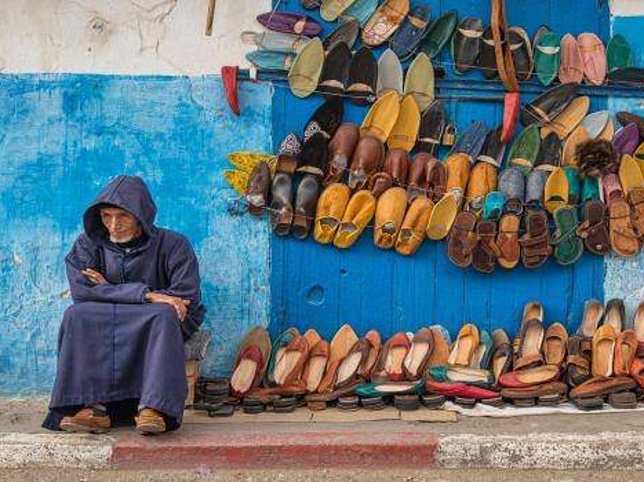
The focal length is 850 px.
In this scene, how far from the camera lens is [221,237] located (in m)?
4.86

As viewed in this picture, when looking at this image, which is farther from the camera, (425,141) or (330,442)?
(425,141)

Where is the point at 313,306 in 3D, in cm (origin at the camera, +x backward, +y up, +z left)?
(-490, -38, 5)

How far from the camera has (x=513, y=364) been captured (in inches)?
185

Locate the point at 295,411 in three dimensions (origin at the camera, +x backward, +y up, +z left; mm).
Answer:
(-4594, -920, 141)

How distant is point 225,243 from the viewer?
4863 millimetres

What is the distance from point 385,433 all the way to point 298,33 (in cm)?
227

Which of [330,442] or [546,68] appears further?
[546,68]

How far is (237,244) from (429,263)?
3.65 feet

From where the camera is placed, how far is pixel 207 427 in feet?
14.1

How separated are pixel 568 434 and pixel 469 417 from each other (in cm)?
55

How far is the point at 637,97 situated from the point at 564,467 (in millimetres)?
2229

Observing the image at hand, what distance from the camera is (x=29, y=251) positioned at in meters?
4.88

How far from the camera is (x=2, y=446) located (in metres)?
4.08

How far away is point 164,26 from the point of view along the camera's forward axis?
4.83 meters

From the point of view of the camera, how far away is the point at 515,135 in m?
4.92

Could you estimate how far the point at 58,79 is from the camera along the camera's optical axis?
15.9 ft

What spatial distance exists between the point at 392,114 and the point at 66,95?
184 centimetres

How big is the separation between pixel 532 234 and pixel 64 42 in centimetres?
287

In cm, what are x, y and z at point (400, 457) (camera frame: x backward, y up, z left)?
(-401, -103, -37)

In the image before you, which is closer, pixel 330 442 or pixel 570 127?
pixel 330 442
